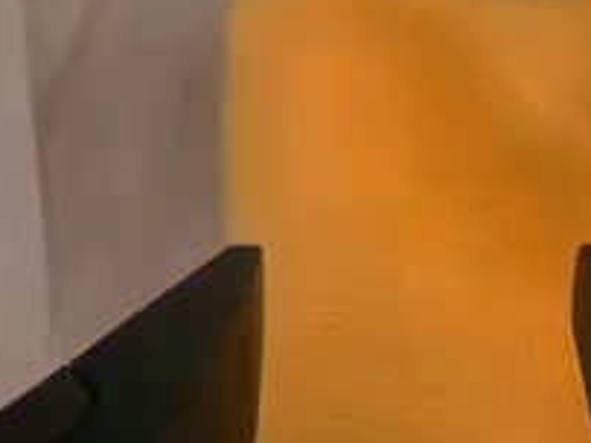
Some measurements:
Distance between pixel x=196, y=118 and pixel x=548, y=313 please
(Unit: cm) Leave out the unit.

7.5

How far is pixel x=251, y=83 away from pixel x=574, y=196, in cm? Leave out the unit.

6.1

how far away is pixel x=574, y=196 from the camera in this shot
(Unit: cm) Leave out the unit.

15.6

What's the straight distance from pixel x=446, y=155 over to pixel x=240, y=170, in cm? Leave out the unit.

3.6

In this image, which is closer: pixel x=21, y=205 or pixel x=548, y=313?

pixel x=548, y=313

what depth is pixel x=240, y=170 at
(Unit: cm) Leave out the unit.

16.5

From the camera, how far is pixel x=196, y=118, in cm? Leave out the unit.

18.1

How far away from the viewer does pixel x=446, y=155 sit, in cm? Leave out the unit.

16.1

